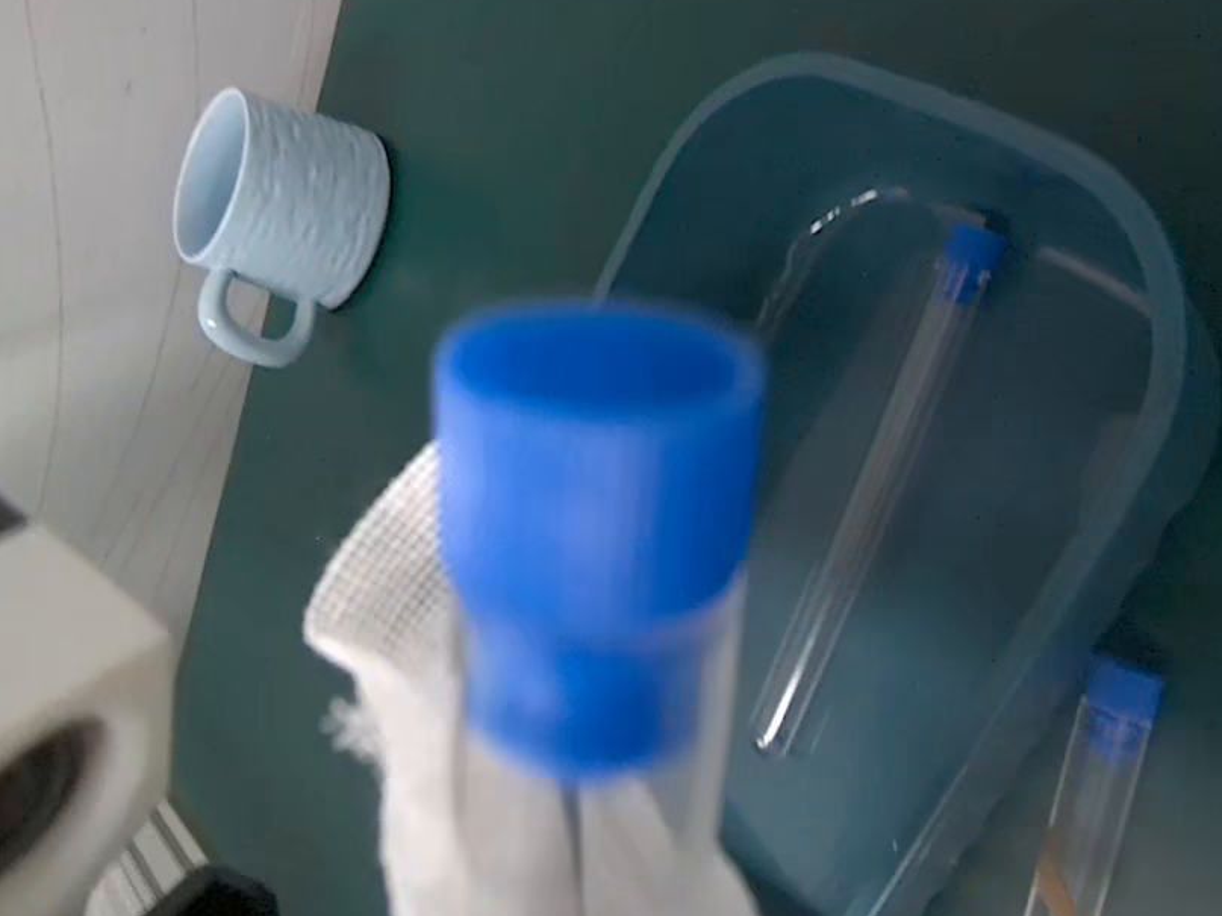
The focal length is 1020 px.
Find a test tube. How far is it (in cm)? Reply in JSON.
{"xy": [966, 261], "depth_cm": 29.8}
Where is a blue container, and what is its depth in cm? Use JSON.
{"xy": [826, 167], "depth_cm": 32.7}
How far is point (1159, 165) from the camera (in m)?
0.27
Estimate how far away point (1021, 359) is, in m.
0.28
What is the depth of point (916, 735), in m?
0.28
